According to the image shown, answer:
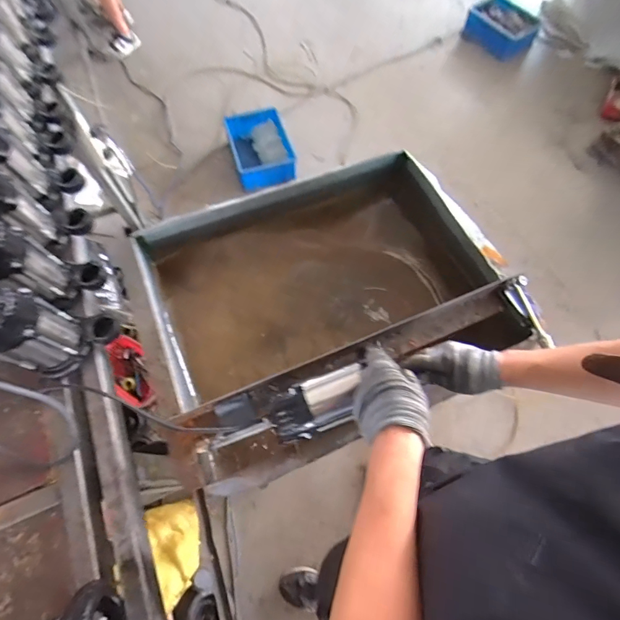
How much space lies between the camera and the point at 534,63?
1.901 metres

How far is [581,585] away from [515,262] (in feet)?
5.681

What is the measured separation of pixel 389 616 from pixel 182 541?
1120 millimetres

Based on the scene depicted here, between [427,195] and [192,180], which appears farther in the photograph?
[192,180]

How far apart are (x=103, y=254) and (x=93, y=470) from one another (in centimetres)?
104.2

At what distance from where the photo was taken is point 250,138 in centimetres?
191.9

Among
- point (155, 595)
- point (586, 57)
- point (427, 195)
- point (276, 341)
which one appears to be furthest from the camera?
point (586, 57)

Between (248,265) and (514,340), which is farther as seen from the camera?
(514,340)

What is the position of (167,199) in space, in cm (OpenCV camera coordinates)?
(-68.5, -53.3, 175.2)

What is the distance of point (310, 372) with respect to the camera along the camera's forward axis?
2.163 ft

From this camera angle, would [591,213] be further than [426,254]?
Yes

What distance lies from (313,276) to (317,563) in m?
0.965

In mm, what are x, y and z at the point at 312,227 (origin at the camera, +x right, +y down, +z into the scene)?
(6, -220, 965)

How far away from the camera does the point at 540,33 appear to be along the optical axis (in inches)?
74.11

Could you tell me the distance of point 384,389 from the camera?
1.428 ft

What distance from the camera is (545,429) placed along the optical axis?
139.4 centimetres

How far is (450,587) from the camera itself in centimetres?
26.8

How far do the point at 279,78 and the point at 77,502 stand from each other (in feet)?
7.175

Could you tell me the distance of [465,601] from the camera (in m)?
0.244

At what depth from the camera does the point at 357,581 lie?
0.314 metres

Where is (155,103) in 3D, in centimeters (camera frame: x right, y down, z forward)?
(-90.9, -121.8, 213.7)

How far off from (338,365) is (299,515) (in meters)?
0.803

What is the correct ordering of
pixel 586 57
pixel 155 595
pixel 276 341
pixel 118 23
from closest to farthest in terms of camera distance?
1. pixel 155 595
2. pixel 276 341
3. pixel 586 57
4. pixel 118 23
